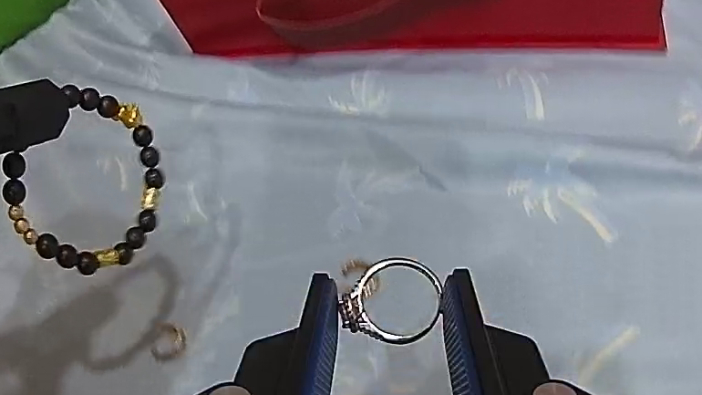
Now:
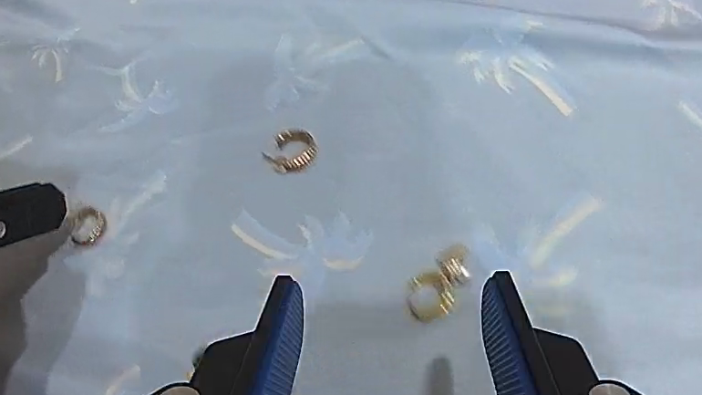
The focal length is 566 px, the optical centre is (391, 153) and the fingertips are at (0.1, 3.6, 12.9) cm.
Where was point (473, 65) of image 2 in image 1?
[523, 195]
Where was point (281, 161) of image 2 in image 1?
[346, 289]
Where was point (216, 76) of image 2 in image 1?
[281, 199]
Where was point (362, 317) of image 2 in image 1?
out of view
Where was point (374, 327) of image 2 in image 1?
out of view
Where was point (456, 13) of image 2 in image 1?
[506, 141]
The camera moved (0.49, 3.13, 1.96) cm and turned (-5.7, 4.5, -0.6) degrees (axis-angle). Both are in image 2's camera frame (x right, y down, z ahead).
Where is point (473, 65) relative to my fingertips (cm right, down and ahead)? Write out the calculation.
Match in image 1: (523, 195)
Lens distortion: small
With the camera's turn undone = (523, 195) rotated by (5.7, -4.5, 0.6) degrees = (476, 140)
Disparity in y = 140 - 65 = 75 px
Pixels from centre = 140 - 153 = -13 px
Depth = (focal length * move down - pixels from centre * move ahead) / disparity = (566 * 3.13 - (-13) * 1.96) / 75 = (1771.58 - (-25.48)) / 75 = 1797.06 / 75 = 24.0 cm
Right of the camera = (x - centre x) * depth / focal length = (473 - 391) * 24.0 / 566 = 3.5 cm
Down from the camera = (y - centre y) * depth / focal length = (65 - 153) * 24.0 / 566 = -3.7 cm
From the fingertips = (right, down, depth) - fingertips = (3.5, -3.7, 24.0) - (0.1, 3.6, 12.9) = (3.4, -7.3, 11.1) cm
Would closing now pinch that exact spot? no
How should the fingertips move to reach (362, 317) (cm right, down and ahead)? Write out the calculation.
Match in image 1: out of view, so can't triangulate
Estimated depth: about 17.4 cm
Right of the camera: about -0.9 cm
Down from the camera: about 5.2 cm
From the fingertips = (right, down, depth) - fingertips = (-0.9, 5.2, 17.4) - (0.1, 3.6, 12.9) = (-1.0, 1.6, 4.5) cm
Would closing now pinch that exact spot? no
